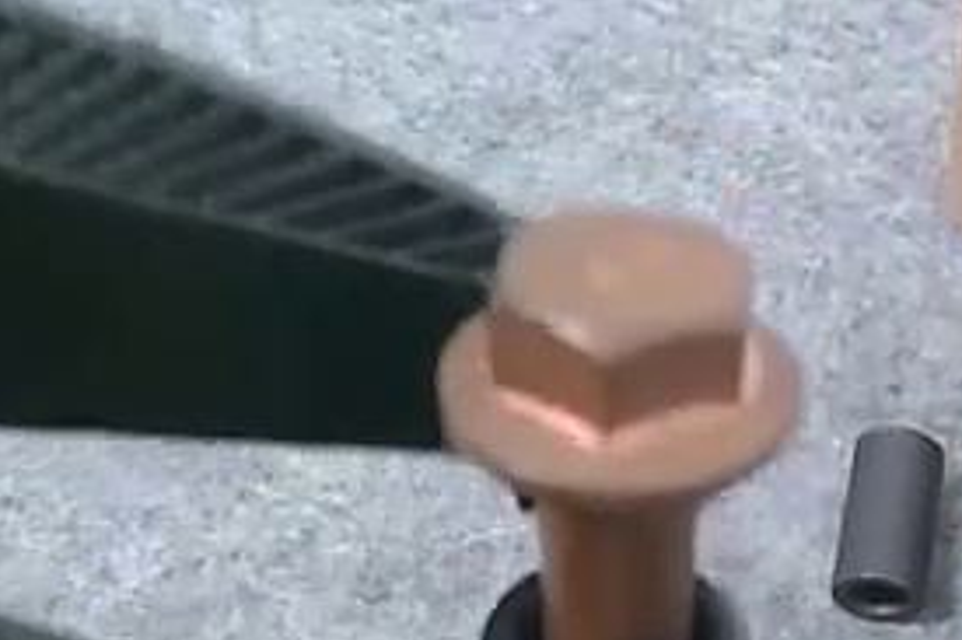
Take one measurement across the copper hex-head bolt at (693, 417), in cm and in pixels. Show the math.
Real size ≈ 1.7 cm
Opposite edges: (519, 493), (798, 372)
Size in pixels = sqrt((798 - 519)^2 + (493 - 372)^2) = 304 px
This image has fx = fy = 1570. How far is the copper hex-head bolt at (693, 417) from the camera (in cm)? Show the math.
Distance from the camera = focal length * real size / size in pixels = 1570 * 1.7 / 304 = 8.8 cm
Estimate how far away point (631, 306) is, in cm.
8.2
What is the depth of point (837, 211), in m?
0.354
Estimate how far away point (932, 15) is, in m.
0.385
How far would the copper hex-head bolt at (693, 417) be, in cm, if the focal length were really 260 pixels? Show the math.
Distance from the camera = focal length * real size / size in pixels = 260 * 1.7 / 304 = 1.5 cm
